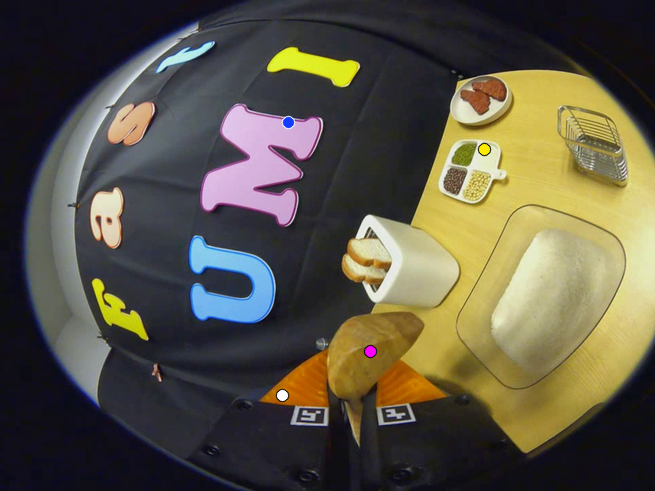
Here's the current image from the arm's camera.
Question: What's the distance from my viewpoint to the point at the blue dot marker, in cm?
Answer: 51.3

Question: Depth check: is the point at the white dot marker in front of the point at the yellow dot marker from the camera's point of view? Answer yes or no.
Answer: Yes

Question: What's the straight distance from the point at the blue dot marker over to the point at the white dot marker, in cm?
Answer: 64.4

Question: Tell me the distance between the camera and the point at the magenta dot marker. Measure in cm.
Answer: 7.4

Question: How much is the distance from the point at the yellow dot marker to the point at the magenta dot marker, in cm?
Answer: 47.0

